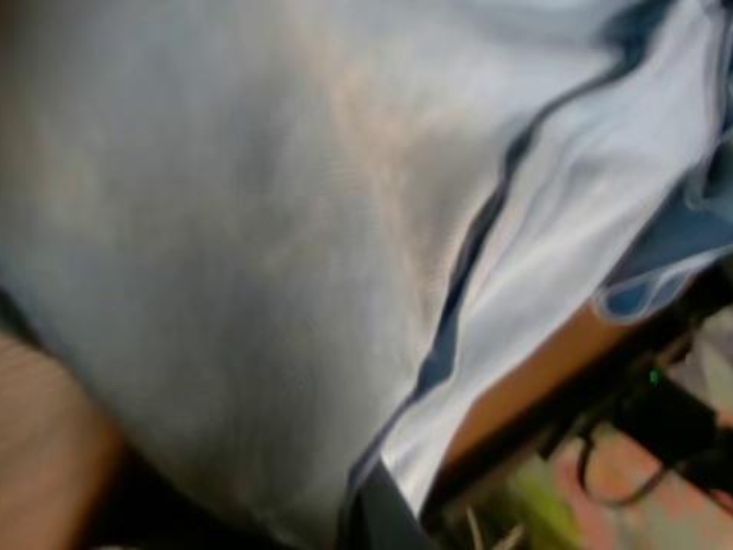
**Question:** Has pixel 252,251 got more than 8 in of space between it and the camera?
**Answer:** No

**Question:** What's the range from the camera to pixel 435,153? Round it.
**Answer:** 5 in

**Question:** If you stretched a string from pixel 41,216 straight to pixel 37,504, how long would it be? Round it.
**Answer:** 3 in

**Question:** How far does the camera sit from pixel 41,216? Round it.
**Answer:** 3 in

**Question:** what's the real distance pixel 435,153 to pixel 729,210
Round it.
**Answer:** 8 in

